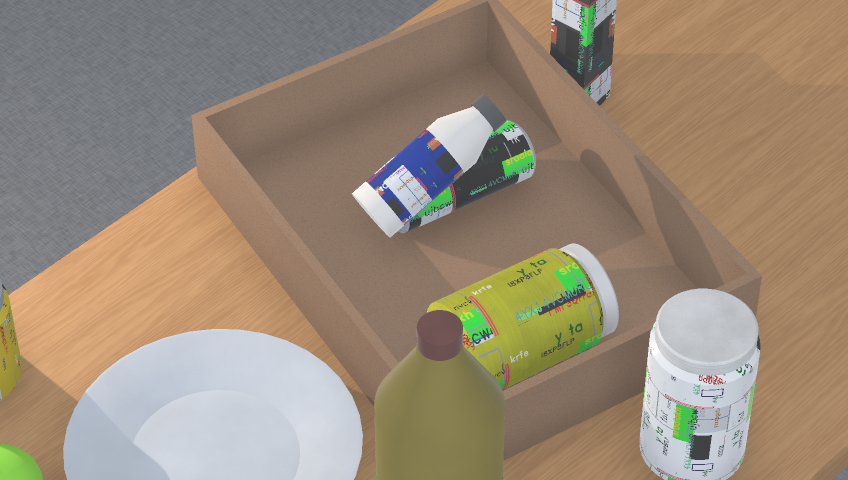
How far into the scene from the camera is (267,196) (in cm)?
205.8

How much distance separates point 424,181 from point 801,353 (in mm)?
336

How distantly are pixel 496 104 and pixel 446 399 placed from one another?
617 mm

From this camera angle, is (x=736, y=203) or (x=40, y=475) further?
(x=736, y=203)

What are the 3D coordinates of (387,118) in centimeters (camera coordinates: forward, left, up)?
(212.3, 3.2, 10.8)

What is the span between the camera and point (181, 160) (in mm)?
2943

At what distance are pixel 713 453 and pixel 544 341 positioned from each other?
160 millimetres

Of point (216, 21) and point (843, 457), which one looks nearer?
point (843, 457)

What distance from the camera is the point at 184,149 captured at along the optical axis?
2.96 meters

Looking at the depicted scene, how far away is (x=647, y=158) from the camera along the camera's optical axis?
1986mm

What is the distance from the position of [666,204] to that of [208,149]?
15.25 inches

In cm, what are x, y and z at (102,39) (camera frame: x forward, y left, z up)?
(309.4, 41.6, 25.9)

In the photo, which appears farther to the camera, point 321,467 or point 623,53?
point 623,53

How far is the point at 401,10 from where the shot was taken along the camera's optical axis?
3.13 m

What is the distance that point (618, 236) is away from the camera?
2024 mm

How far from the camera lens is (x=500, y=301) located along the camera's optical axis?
73.24 inches

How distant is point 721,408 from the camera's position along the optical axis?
1.77 meters
